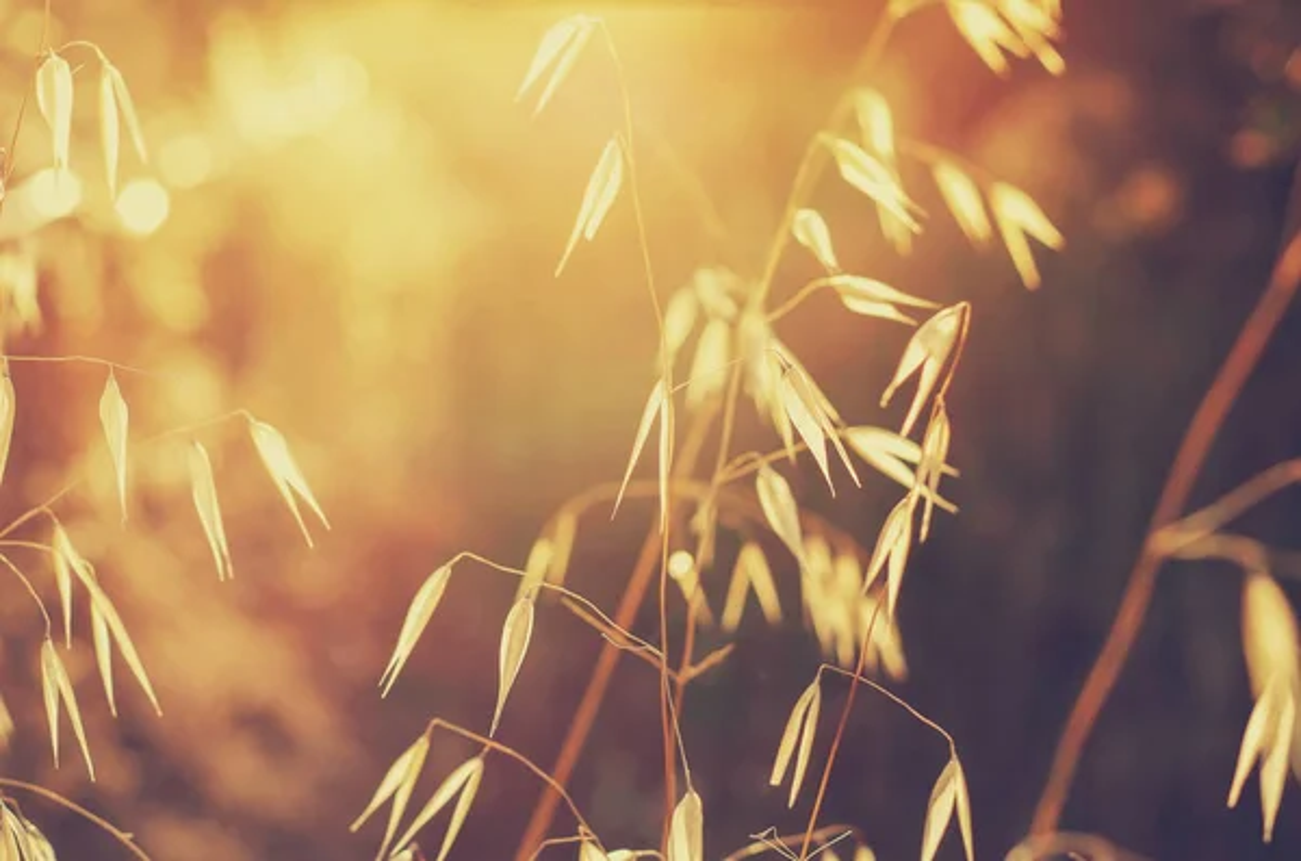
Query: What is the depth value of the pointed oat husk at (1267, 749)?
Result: 26.5cm.
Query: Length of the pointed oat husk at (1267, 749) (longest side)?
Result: 2.3cm.
